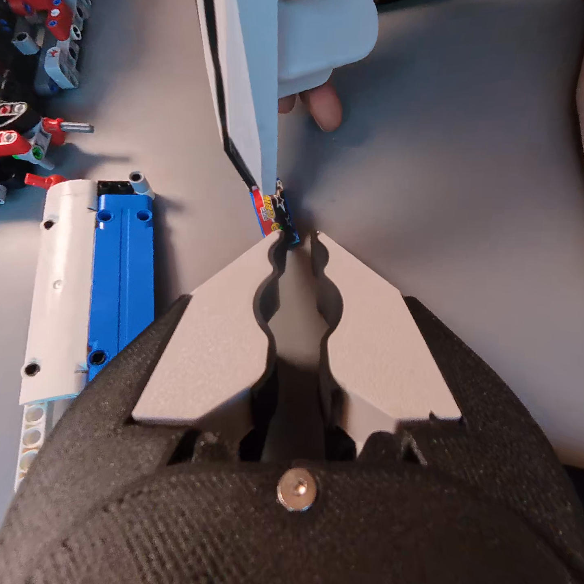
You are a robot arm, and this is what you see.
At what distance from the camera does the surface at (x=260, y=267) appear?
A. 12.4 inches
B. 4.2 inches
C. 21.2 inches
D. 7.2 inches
B
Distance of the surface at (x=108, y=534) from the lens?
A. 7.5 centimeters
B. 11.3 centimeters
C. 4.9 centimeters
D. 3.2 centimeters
C
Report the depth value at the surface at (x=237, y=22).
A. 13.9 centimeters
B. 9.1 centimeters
B
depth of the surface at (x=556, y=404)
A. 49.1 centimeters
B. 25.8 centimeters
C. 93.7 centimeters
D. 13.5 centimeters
D
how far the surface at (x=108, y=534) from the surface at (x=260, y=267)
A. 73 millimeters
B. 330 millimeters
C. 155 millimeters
A
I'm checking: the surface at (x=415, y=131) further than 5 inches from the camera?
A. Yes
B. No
A
